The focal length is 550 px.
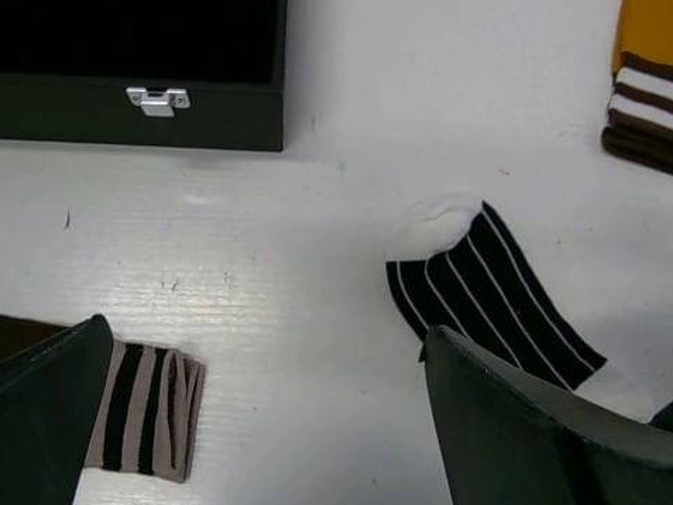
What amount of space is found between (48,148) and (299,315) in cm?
19.3

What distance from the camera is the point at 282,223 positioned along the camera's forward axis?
34.4cm

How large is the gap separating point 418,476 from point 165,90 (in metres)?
0.253

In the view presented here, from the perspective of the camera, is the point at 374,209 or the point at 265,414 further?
the point at 374,209

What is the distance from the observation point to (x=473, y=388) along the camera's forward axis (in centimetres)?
11.4

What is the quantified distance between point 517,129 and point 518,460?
1.040ft

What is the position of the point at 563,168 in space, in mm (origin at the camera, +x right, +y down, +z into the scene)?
(146, -54, 371)

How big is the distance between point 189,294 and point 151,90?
0.120 metres

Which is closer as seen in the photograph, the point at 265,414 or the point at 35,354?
the point at 35,354

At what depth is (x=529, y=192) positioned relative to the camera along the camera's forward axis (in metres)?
0.365

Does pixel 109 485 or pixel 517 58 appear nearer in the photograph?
pixel 109 485

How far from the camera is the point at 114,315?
32.1cm

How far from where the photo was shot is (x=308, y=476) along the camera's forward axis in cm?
31.2

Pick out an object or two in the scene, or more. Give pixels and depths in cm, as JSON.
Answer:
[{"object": "brown sock", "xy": [143, 429], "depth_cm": 30.1}]

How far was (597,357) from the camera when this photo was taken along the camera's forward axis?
1.115 ft

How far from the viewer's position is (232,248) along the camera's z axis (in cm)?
33.7

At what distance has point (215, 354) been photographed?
0.322 meters

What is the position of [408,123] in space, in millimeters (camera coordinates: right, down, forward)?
(46, -84, 368)
